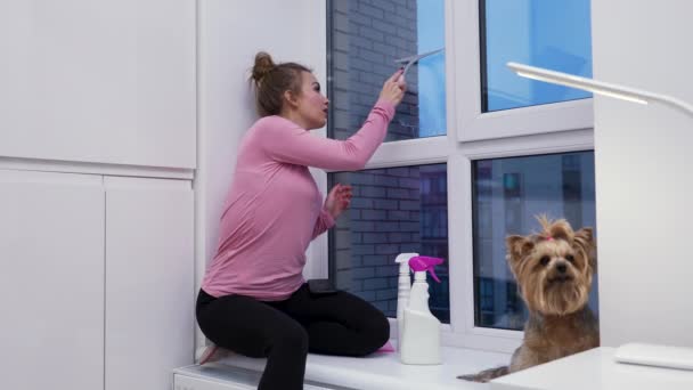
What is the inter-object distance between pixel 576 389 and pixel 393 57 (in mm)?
1354

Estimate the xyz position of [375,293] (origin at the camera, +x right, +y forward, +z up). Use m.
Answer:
(0.09, 2.14, -0.32)

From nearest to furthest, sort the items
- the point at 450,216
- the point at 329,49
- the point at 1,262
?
the point at 1,262 → the point at 450,216 → the point at 329,49

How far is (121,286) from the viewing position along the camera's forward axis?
1.74 meters

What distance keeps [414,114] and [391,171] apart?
19 centimetres

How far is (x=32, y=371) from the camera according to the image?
157cm

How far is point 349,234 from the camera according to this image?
2203 millimetres

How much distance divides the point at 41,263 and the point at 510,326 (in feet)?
3.97

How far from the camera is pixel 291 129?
1.83 meters

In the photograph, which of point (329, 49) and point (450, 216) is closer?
point (450, 216)

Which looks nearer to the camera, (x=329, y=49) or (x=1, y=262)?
(x=1, y=262)

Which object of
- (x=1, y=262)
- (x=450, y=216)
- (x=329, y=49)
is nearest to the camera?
(x=1, y=262)

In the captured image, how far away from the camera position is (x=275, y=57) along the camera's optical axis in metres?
2.16

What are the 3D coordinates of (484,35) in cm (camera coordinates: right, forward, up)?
(39, 187, 45)

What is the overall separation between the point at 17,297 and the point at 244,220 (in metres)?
0.58

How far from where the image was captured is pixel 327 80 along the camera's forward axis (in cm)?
225

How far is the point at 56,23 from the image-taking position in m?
1.62

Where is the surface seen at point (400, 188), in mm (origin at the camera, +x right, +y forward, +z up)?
(169, 2080, 20)

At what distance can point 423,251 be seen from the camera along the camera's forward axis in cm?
201

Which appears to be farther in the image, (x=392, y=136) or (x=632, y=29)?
(x=392, y=136)

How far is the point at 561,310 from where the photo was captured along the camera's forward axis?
1.35m

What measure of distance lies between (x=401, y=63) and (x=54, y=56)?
39.1 inches

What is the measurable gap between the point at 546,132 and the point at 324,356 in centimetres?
83
